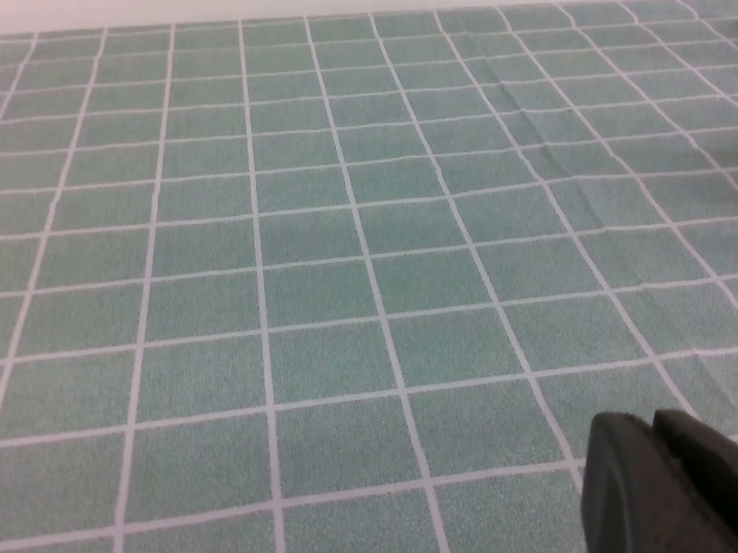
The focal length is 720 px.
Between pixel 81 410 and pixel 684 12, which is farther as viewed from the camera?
pixel 684 12

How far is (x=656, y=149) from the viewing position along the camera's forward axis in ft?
1.321

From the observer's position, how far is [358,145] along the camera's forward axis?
41.2cm

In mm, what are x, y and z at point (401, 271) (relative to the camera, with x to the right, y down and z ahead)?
(15, -2, 324)

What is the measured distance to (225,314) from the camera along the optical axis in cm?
30.3

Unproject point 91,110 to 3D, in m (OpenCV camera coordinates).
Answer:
(-0.172, -0.103, 0.449)

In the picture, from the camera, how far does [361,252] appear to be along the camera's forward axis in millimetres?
335

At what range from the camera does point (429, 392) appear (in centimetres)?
26.9

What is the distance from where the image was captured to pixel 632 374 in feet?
0.898

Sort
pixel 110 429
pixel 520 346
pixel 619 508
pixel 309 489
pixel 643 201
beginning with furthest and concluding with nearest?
pixel 643 201, pixel 520 346, pixel 110 429, pixel 309 489, pixel 619 508

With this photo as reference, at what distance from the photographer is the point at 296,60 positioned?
505 mm

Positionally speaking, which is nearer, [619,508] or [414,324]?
[619,508]

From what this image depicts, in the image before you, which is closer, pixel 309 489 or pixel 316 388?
pixel 309 489

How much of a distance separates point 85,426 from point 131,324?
53 mm

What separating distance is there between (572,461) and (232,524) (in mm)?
114

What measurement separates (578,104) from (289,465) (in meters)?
0.308

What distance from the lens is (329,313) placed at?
303 millimetres

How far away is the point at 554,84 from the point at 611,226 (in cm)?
16.0

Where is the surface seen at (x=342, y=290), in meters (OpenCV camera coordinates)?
(-0.012, 0.006, 0.314)

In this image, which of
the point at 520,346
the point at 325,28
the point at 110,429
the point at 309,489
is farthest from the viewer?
the point at 325,28

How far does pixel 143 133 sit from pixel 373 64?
16.7 cm

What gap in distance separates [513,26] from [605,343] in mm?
341

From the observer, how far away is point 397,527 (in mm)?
226
